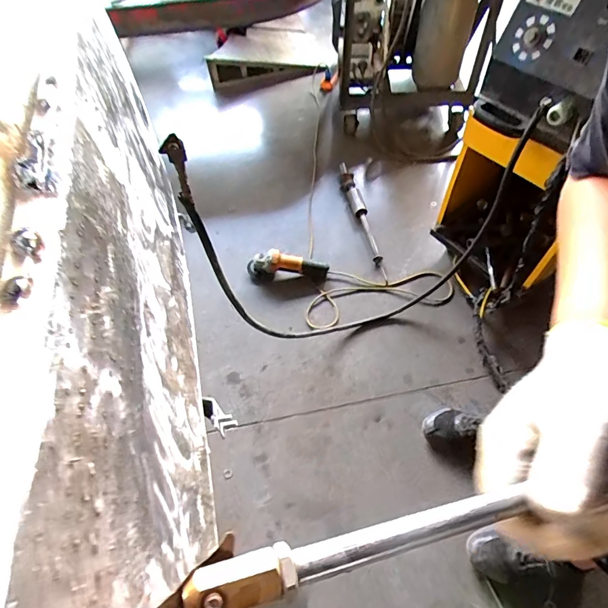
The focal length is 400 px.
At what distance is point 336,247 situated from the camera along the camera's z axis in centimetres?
159.0

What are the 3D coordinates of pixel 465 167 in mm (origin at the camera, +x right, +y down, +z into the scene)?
(488, -412, 1226)

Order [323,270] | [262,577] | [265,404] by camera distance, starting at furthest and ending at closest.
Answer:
[323,270]
[265,404]
[262,577]

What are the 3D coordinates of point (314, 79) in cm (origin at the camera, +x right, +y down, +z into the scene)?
(5.5, -117.3, 211.6)

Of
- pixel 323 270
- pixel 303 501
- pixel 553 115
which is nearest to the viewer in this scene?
pixel 553 115

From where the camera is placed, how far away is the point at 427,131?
75.69 inches

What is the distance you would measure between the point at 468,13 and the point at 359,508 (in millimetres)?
1819

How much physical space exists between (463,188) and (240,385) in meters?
0.94

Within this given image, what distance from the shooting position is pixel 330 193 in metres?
1.70

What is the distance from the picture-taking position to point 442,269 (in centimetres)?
150.2

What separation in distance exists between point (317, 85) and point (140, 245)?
2.08 metres

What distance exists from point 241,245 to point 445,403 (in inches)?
36.38

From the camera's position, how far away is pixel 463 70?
5.697 feet

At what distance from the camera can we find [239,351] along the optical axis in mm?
1327

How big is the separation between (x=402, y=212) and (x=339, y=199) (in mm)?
271

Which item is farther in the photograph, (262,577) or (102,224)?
(102,224)

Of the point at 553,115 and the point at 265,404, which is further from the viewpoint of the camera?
the point at 265,404

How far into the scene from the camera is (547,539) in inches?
9.24

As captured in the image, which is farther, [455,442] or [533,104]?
[455,442]

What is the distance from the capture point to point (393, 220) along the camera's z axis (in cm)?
167.2

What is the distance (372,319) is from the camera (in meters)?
1.37

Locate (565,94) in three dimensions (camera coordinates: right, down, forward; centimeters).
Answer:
(56.6, -45.3, 87.6)

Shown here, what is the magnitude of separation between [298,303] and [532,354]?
752mm
